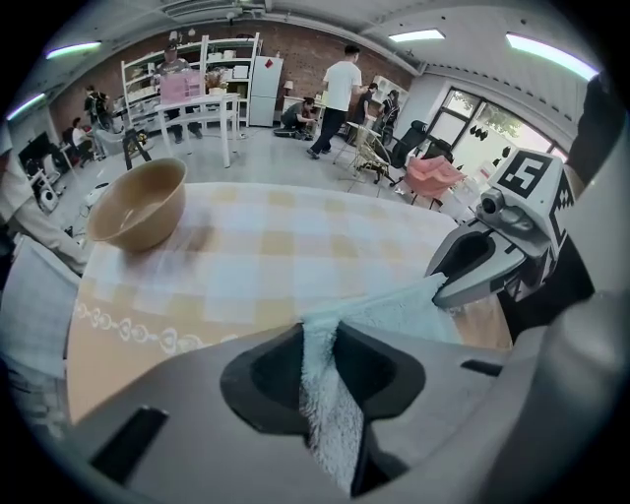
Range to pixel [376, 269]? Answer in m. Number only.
0.160
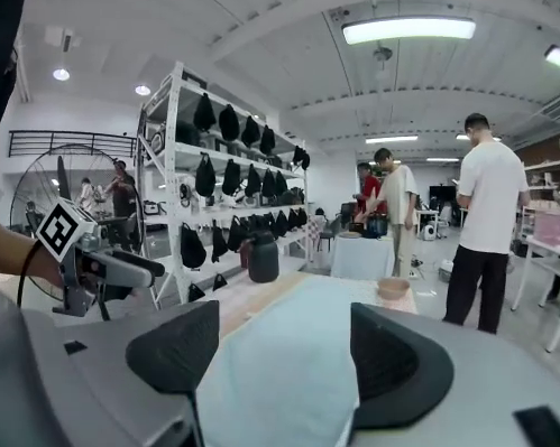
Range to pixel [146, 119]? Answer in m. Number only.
1.043
